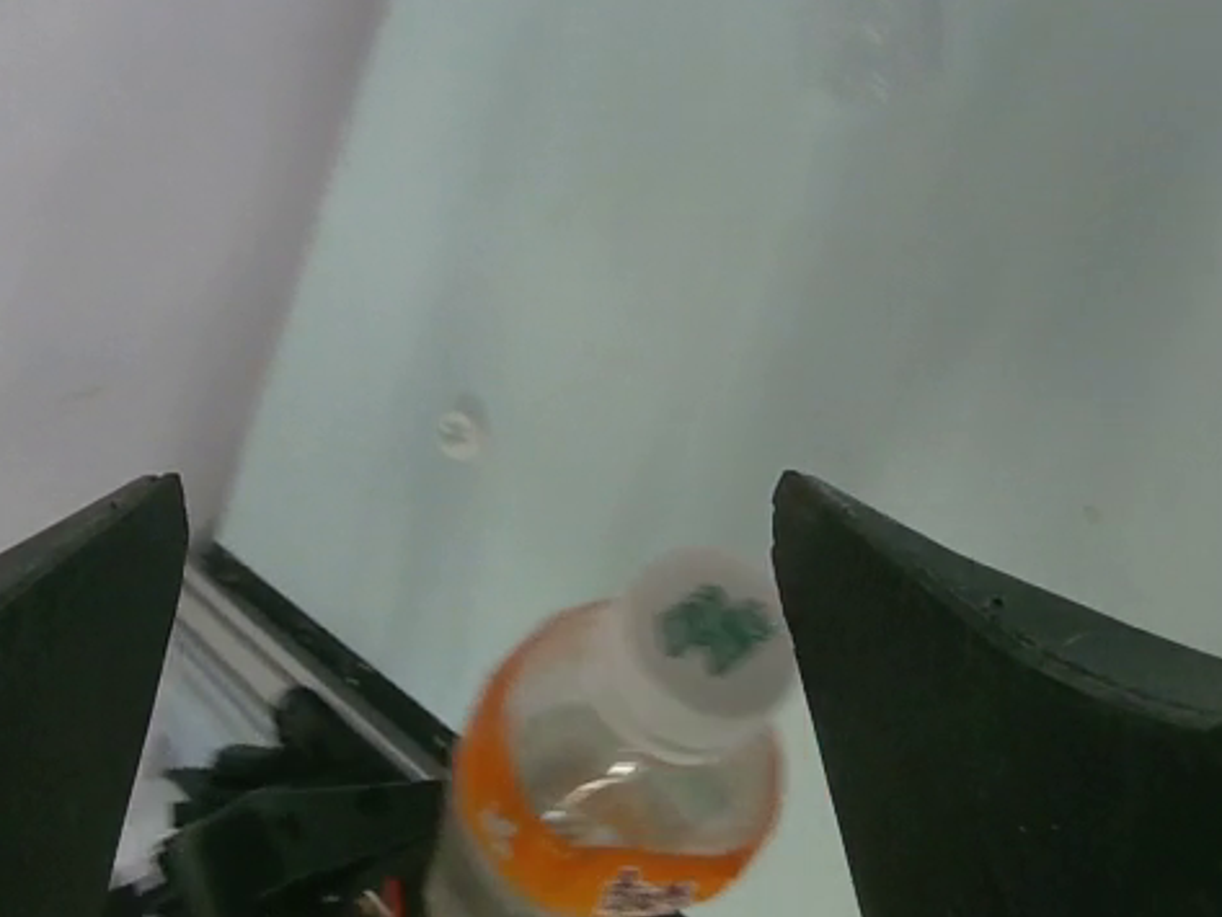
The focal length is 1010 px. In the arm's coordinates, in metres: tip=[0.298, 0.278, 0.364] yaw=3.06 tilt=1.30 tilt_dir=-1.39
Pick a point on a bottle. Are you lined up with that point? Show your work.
Bottle: pixel (618, 760)
Where the gripper would land if lowered vertically: (1100, 625)
Error right in the picture ≈ -0.013 m
Error up in the picture ≈ -0.039 m
Picture right, in the arm's axes = (cos(yaw), sin(yaw)) = (cos(3.06), sin(3.06)) = (-0.997, 0.082)
Picture up, in the arm's axes = (-sin(yaw), cos(yaw)) = (-0.082, -0.997)
Move = error right × picture right + error up × picture up = -0.013 × (-0.997, 0.082) + (-0.039) × (-0.082, -0.997) = (0.016, 0.038) m
Goal = tip + move = (0.298, 0.278) + (0.016, 0.038) = (0.314, 0.316) m
Length of the move = √(0.016² + 0.038²) = 0.041 m
Lined up (within 0.02 m)? 0.041 ≥ 0.02, so no
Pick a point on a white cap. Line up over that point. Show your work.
White cap: pixel (693, 652)
Where the gripper would land if lowered vertically: (1100, 625)
Error right in the picture ≈ 0.009 m, ignoring height (the point only appears left of the landing spot because of the viewpoint)
Error up in the picture ≈ -0.021 m
Picture right, in the arm's axes = (cos(yaw), sin(yaw)) = (cos(3.06), sin(3.06)) = (-0.997, 0.082)
Picture up, in the arm's axes = (-sin(yaw), cos(yaw)) = (-0.082, -0.997)
Move = error right × picture right + error up × picture up = 0.009 × (-0.997, 0.082) + (-0.021) × (-0.082, -0.997) = (-0.007, 0.022) m
Goal = tip + move = (0.298, 0.278) + (-0.007, 0.022) = (0.291, 0.300) m
Length of the move = √((-0.007)² + 0.022²) = 0.023 m
Lined up to begin with (within 0.02 m)? 0.023 ≥ 0.02, so no
